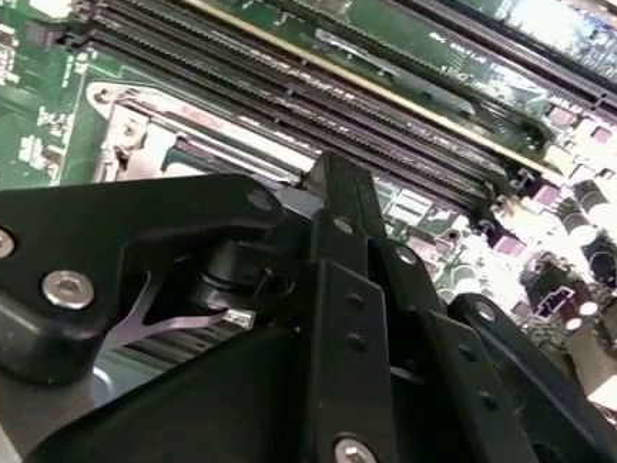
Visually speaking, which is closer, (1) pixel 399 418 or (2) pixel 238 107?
(1) pixel 399 418

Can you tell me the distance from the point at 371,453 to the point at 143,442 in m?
0.03

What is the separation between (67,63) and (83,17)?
27mm

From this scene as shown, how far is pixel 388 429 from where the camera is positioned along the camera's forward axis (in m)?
0.07

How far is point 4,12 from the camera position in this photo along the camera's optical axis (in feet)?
0.55

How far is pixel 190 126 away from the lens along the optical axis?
0.590ft

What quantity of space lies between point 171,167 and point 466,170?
0.311 ft

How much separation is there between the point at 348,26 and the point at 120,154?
0.09m

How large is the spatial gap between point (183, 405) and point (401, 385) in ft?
0.13

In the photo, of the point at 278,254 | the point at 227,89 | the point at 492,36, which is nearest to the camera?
the point at 278,254

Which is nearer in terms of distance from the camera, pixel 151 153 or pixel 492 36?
pixel 492 36

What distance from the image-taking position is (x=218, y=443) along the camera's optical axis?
2.66 inches

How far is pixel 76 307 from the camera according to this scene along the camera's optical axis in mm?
71

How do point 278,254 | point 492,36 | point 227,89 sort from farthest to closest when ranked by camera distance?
point 227,89 > point 492,36 > point 278,254

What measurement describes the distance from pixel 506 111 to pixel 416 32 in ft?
0.12

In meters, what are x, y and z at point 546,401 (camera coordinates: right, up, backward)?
(0.044, -0.031, -0.105)

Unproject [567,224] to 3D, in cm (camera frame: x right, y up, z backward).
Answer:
(8.7, 0.2, -19.0)

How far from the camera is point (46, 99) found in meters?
0.18

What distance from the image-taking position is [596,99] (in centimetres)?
16.0

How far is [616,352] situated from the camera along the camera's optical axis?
0.667 ft

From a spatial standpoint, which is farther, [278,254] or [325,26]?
[325,26]

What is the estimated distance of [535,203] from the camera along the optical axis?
0.574 ft

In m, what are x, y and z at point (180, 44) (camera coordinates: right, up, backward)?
(-0.038, 0.055, -0.163)
